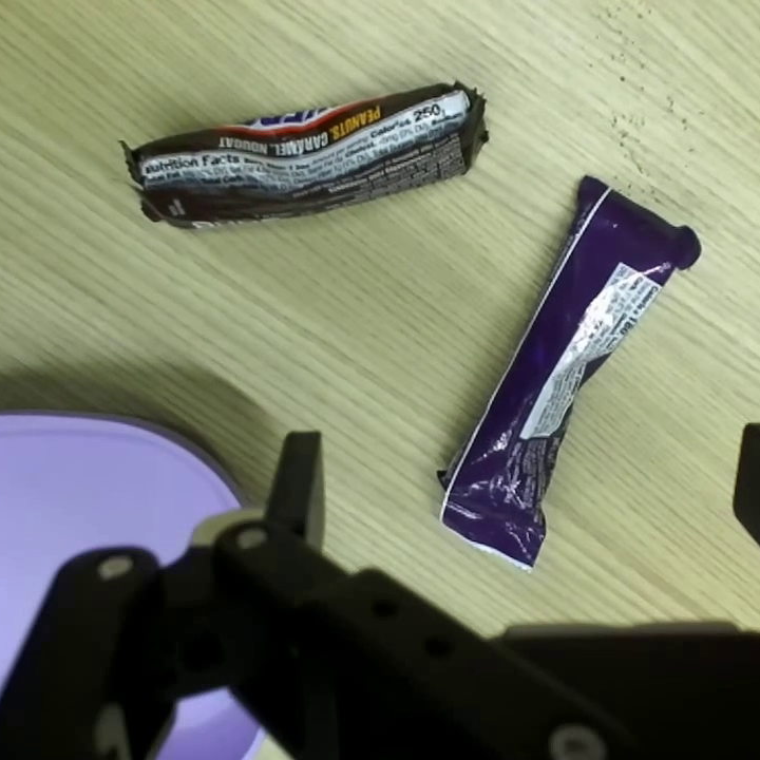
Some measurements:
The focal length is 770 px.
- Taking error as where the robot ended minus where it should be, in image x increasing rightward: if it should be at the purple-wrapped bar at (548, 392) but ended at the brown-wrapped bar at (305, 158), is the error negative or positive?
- Negative
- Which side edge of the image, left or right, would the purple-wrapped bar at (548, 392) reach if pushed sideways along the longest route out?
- Left
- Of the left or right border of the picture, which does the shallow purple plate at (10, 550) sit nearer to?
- Left
